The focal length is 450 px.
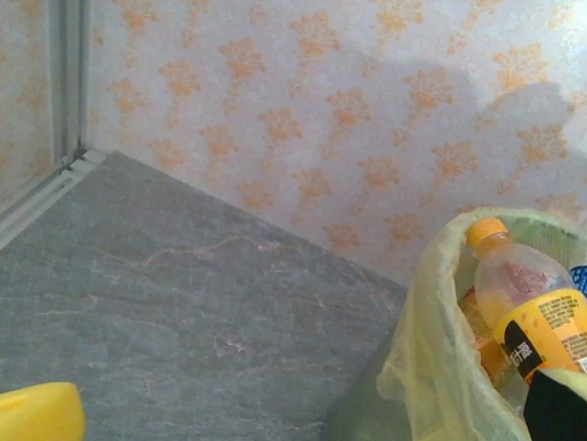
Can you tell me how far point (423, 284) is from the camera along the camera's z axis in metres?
0.304

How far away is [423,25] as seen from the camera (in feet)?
1.551

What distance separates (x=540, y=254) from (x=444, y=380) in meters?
0.127

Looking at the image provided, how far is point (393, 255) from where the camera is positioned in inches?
26.21

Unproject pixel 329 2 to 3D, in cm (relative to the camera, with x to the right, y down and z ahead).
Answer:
(3.8, -23.2, 48.5)

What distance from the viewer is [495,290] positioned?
1.038ft

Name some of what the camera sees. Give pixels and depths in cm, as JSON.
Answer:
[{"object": "orange bottle", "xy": [544, 323], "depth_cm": 27.7}]

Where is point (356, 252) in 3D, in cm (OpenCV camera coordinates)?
(9.6, 4.8, 68.2)

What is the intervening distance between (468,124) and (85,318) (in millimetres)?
482

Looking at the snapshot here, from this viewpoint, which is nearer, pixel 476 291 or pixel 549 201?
pixel 476 291

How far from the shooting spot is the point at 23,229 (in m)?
0.544

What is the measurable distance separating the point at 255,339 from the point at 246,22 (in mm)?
371

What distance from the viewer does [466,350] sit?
257mm

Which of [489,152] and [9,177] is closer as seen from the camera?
[489,152]

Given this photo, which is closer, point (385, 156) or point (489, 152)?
point (489, 152)

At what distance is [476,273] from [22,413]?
0.328 meters

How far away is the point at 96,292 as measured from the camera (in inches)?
20.41

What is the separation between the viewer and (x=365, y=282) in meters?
0.672
